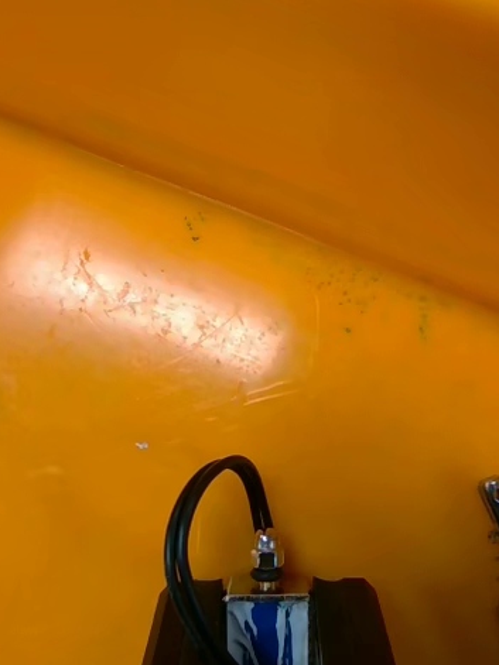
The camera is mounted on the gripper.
Looking at this photo, what's the depth of pixel (330, 342)?
Approx. 11.5 cm.

So how far away from us is pixel (36, 182) in this picture?
Approx. 12.7 cm.

How far is pixel (180, 256) from pixel (36, 182)?
Approx. 3.8 cm.

Does pixel (349, 379) sit beyond the 5 cm mark from the camera? Reply YES or NO.
YES.

Camera-to-pixel (194, 242) range?
Approx. 12.1 cm.

Give the depth of pixel (99, 530) relative to the camera.
Approx. 10.9 cm.

